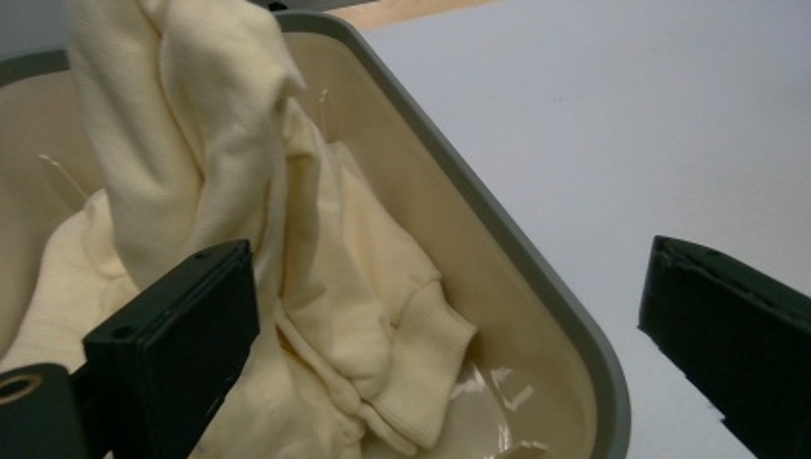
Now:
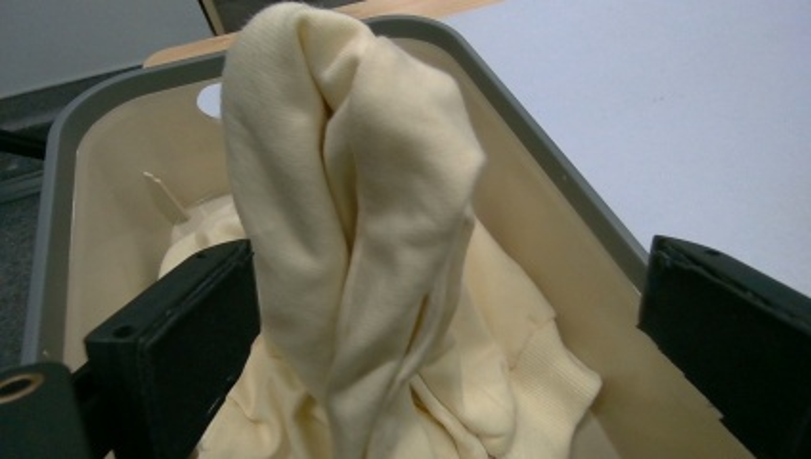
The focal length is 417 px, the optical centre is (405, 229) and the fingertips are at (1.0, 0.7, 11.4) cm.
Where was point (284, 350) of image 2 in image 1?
[143, 287]
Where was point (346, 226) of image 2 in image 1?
[196, 158]
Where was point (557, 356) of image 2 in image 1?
[436, 310]
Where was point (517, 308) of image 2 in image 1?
[401, 269]
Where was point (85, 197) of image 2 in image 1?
out of view
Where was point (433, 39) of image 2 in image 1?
[333, 33]
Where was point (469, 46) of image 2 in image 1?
[363, 40]
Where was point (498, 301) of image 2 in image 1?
[384, 264]
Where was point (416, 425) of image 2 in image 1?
[278, 361]
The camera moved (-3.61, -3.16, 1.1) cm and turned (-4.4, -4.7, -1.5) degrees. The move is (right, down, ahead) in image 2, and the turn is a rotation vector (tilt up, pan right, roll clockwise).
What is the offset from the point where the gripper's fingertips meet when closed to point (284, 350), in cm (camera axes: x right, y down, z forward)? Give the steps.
Match in image 1: (143, 287)
Lens distortion: small
Without the rotation = (143, 287) rotated by (4.4, 4.7, 1.5) degrees = (189, 247)
Parallax in y = 247 - 350 = -103 px
Pixels from centre = 247 - 229 = 18 px
Depth = (focal length × move down - pixels from centre × move ahead) / parallax = (417 × (-3.16) - 18 × 1.1) / (-103) = (-1317.72 - 19.8) / (-103) = -1337.52 / (-103) = 13.0 cm
Right of the camera = (x - centre x) × depth / focal length = (284 - 405) × 13.0 / 417 = -3.8 cm
Down from the camera = (y - centre y) × depth / focal length = (350 - 229) × 13.0 / 417 = 3.8 cm
Offset = (right, down, depth) - fingertips = (-3.8, 3.8, 13.0) - (1.0, 0.7, 11.4) = (-4.8, 3.1, 1.6) cm
Between the fingers? no
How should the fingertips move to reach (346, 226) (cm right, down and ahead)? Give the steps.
Match in image 1: (196, 158)
Lens distortion: small
Without the rotation = (196, 158) rotated by (4.4, 4.7, 1.5) degrees = (236, 123)
Parallax in x = 236 - 346 = -110 px
Pixels from centre = 236 - 405 = -169 px
Depth = (focal length × move right - pixels from centre × move ahead) / parallax = (417 × (-3.61) - (-169) × 1.1) / (-110) = (-1505.37 - (-185.9)) / (-110) = -1319.47 / (-110) = 12.0 cm
Right of the camera = (x - centre x) × depth / focal length = (346 - 405) × 12.0 / 417 = -1.7 cm
Down from the camera = (y - centre y) × depth / focal length = (226 - 229) × 12.0 / 417 = -0.1 cm
Offset = (right, down, depth) - fingertips = (-1.7, -0.1, 12.0) - (1.0, 0.7, 11.4) = (-2.7, -0.8, 0.6) cm
Between the fingers? maybe
